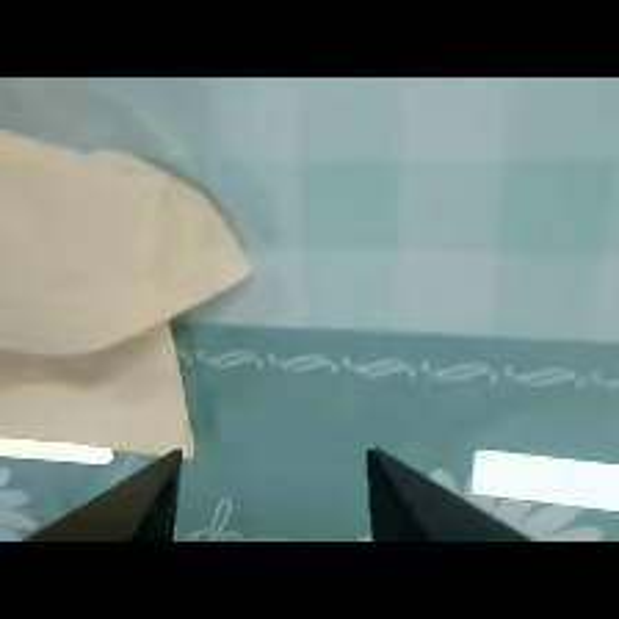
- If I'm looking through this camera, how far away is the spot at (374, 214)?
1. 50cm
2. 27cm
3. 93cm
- 2.
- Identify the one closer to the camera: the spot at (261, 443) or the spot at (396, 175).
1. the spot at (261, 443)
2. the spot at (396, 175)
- 2.
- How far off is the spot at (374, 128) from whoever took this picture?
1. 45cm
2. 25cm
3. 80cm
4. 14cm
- 2.
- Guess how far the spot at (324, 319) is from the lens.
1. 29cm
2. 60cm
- 1.
